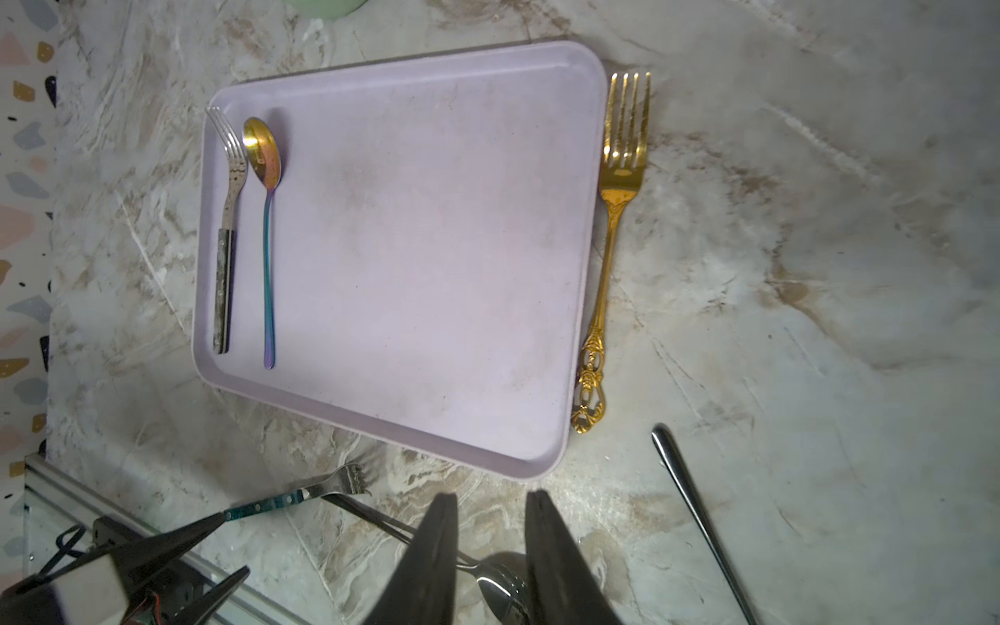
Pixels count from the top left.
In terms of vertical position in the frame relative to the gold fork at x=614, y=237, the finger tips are further down.
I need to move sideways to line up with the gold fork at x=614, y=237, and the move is 3 inches right.
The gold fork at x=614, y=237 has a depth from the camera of 9 inches.
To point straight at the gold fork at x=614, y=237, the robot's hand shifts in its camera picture up.
